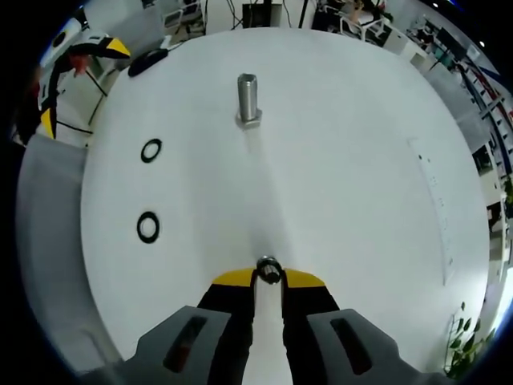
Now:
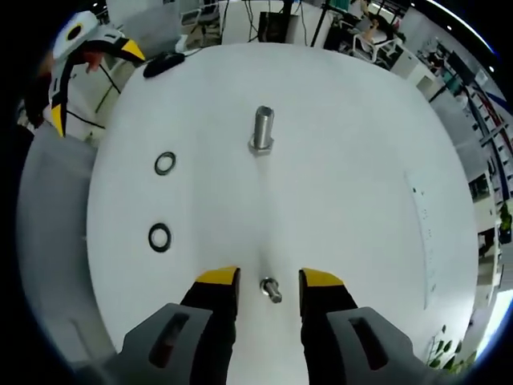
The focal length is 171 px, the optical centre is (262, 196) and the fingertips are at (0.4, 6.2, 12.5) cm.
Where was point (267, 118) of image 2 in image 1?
[250, 84]
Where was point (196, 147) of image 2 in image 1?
[182, 130]
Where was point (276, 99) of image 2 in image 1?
[263, 76]
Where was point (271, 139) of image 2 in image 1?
[258, 110]
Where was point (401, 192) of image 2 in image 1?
[405, 162]
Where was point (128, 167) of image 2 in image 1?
[116, 161]
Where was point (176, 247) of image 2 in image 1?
[166, 236]
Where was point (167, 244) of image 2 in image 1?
[156, 233]
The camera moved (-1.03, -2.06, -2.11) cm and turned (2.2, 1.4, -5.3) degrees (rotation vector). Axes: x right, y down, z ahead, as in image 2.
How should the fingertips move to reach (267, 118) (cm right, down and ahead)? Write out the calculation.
Match in image 1: (250, 84)
Lens distortion: too large to triangulate
Depth by eye ≈ 15.6 cm
Right of the camera ≈ 0.4 cm
Down from the camera ≈ -7.7 cm
Offset = (right, down, depth) − fingertips = (0.4, -7.7, 15.6) − (0.4, 6.2, 12.5) = (0.0, -13.9, 3.1) cm
If I closed now, would that point be between the fingertips? no
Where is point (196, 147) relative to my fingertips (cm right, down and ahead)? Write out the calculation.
Match in image 1: (182, 130)
Lens distortion: too large to triangulate
Depth by eye ≈ 21.0 cm
Right of the camera ≈ -8.9 cm
Down from the camera ≈ -6.5 cm
Offset = (right, down, depth) − fingertips = (-8.9, -6.5, 21.0) − (0.4, 6.2, 12.5) = (-9.3, -12.7, 8.5) cm
If I closed now, would that point be between the fingertips? no
